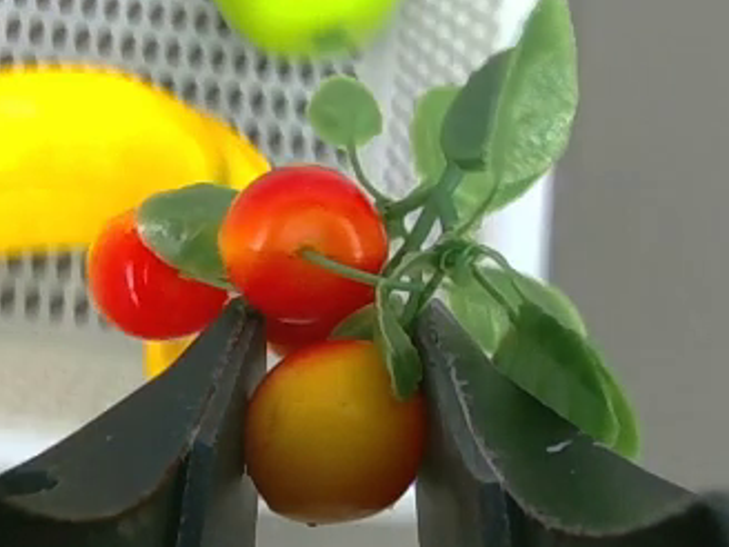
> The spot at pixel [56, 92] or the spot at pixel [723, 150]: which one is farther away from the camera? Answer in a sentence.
The spot at pixel [723, 150] is further away.
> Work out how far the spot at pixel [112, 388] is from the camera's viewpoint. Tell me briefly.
29.7 centimeters.
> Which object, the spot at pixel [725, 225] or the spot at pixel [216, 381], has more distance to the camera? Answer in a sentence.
It's the spot at pixel [725, 225].
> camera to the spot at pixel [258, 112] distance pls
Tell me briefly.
Around 35.9 centimeters.
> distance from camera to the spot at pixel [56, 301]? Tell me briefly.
Depth: 33.7 centimeters.
